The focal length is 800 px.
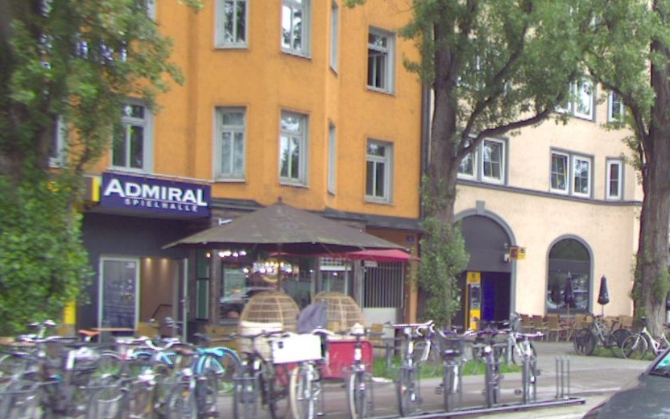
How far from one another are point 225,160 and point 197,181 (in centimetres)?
189

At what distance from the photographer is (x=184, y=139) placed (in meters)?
21.5

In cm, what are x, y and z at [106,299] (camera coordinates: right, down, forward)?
(-552, 215, 2027)

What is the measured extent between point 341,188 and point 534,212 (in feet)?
27.3

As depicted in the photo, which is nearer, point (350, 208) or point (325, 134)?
point (325, 134)

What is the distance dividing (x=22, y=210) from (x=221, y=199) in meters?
8.98

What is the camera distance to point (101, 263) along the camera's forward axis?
66.5ft

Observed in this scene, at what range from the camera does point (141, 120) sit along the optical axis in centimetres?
2122

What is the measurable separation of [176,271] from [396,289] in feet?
24.6

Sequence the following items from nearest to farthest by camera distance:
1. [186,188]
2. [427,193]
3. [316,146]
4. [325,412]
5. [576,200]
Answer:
[325,412] → [427,193] → [186,188] → [316,146] → [576,200]

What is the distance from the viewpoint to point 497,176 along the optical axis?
27720mm

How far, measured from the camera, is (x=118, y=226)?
20.2m

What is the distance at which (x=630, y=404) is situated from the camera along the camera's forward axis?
4.61 meters

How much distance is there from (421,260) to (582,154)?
1613 centimetres

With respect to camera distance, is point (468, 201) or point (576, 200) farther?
point (576, 200)

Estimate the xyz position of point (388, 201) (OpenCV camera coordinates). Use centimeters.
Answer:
(171, -22, 2495)

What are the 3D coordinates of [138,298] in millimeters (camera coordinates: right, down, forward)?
(-5728, 2578, 24360)

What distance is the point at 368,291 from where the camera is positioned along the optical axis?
2478 cm

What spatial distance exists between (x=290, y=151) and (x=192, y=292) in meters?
6.85

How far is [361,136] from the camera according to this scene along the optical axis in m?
24.6

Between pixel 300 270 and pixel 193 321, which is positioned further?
pixel 300 270

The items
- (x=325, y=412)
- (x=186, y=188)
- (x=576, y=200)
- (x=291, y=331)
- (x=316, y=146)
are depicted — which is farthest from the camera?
(x=576, y=200)

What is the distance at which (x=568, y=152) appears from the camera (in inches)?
1176
